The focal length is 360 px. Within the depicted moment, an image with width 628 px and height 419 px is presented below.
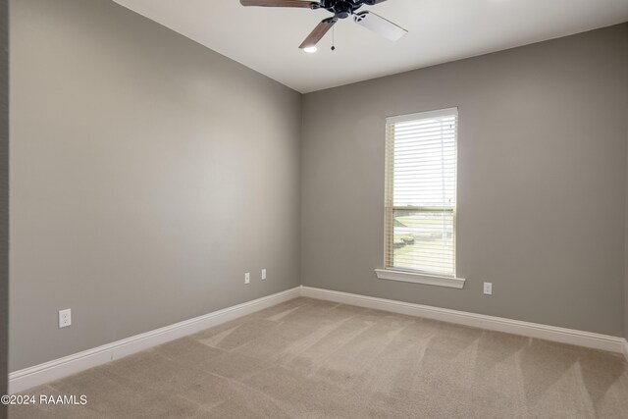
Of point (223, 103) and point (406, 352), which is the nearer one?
point (406, 352)

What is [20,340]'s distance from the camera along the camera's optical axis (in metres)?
2.25

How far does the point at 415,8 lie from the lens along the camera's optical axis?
2.80 m

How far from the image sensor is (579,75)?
3180 millimetres

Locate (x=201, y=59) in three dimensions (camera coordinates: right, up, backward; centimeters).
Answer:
(-109, 145, -346)

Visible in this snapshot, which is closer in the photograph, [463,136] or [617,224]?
[617,224]

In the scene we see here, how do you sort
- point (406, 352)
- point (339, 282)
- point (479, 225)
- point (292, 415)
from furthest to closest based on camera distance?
point (339, 282)
point (479, 225)
point (406, 352)
point (292, 415)

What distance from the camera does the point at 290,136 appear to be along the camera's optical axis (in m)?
4.71

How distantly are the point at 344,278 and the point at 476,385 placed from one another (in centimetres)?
223

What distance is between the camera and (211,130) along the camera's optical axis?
140 inches

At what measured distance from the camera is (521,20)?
9.70ft

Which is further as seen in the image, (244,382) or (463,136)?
(463,136)

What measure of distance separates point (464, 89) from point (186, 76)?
2.78 metres

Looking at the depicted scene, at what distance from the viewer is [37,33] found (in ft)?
7.65

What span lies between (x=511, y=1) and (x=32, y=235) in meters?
3.76

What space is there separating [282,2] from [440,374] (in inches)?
106

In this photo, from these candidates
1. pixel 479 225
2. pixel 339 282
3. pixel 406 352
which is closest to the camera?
pixel 406 352

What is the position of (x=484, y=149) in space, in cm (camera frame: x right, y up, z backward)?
(172, 60, -361)

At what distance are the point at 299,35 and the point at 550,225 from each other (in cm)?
288

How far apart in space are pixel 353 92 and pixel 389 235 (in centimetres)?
183

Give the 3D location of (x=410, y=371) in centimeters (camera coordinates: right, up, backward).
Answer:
(71, -118, -261)

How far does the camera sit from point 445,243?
3.83 meters

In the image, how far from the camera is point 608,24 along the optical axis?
3014 mm
